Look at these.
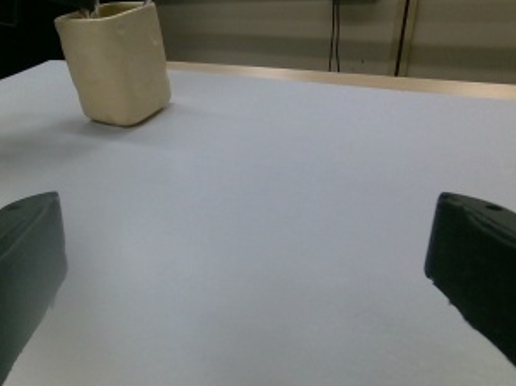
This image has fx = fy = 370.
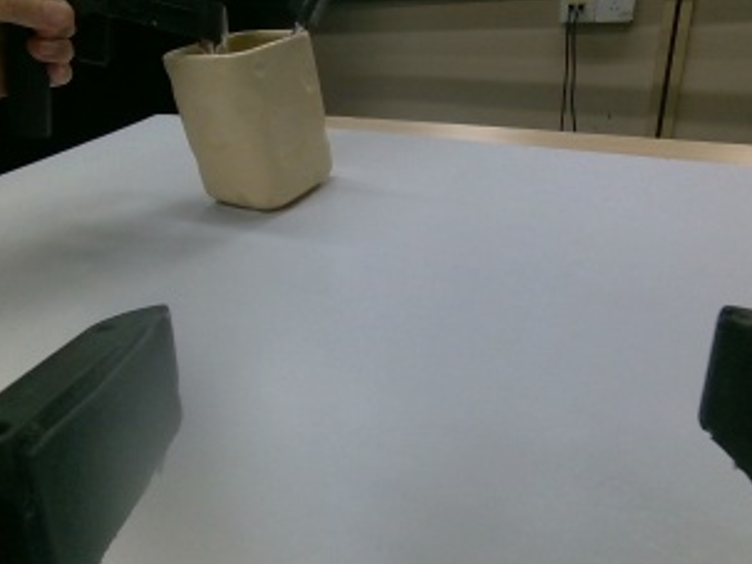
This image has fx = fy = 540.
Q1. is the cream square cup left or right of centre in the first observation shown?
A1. left

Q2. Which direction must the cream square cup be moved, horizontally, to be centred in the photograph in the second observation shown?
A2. right

